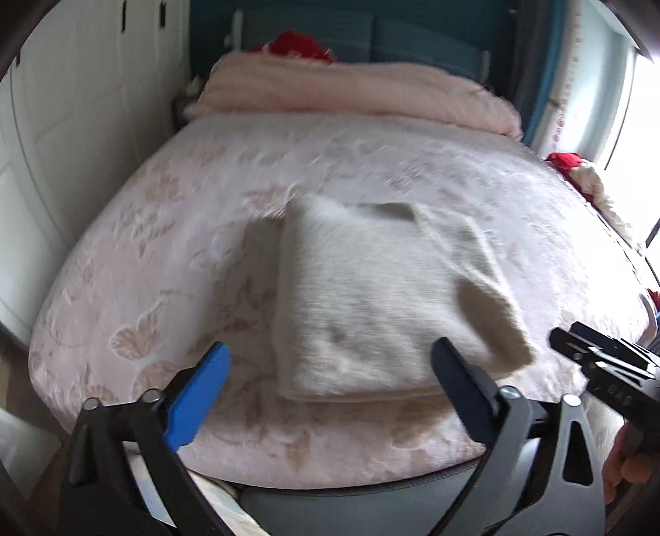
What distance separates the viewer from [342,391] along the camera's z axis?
175 millimetres

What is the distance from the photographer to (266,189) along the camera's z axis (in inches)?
16.92

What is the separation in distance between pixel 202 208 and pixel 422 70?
146.4 centimetres

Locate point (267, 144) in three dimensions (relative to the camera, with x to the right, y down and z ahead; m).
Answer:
(-0.154, -0.319, 0.575)

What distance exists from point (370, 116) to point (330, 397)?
0.978m

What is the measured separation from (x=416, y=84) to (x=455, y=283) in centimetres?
117.7

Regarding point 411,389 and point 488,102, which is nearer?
point 411,389

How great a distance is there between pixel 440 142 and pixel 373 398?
0.854 metres

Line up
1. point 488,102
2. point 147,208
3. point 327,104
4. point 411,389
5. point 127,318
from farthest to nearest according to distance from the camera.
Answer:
point 488,102
point 327,104
point 147,208
point 127,318
point 411,389

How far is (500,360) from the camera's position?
0.640ft

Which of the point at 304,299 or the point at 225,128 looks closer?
the point at 304,299

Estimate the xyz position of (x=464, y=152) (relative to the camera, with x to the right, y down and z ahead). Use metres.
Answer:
(0.464, -0.398, 0.705)

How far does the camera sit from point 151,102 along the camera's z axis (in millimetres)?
1047

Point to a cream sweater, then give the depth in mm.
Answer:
(383, 305), 217 mm

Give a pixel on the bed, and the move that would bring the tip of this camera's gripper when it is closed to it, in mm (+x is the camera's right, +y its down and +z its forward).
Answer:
(164, 256), offset (-232, -54, 177)

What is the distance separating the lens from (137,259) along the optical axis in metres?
0.299

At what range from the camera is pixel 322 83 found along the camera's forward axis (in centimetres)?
80.0

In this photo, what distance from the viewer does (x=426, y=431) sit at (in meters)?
0.194

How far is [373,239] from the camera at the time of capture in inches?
10.72
